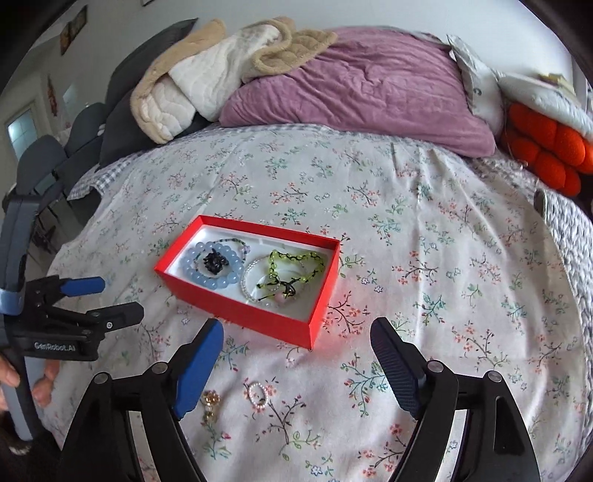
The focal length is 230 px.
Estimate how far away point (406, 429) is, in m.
0.14
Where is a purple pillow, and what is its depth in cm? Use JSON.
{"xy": [380, 81], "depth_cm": 44.5}
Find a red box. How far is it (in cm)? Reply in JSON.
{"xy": [291, 330], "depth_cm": 18.1}
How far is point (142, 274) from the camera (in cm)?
27.0
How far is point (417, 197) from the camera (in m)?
0.31
